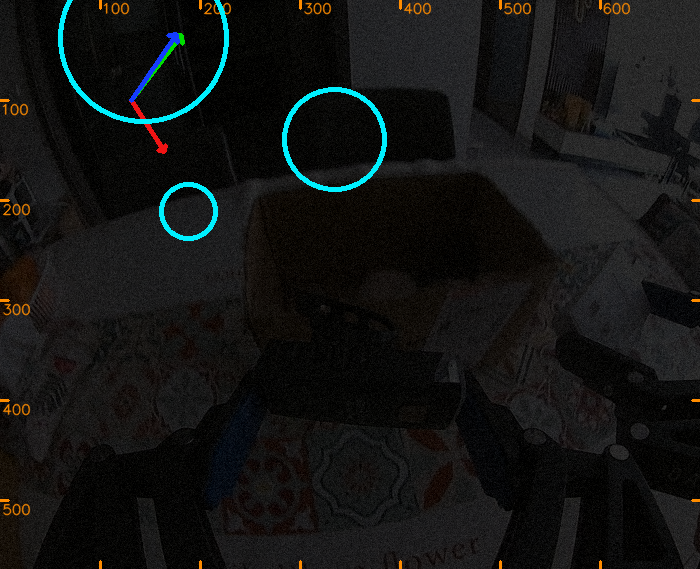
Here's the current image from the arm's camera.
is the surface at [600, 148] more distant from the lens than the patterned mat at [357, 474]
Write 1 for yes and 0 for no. 1
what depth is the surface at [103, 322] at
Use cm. About 38.6 centimeters
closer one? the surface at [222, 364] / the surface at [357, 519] The surface at [357, 519]
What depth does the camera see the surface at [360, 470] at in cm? About 25.8 centimeters
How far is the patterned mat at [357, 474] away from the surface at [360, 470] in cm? About 0.5 centimeters
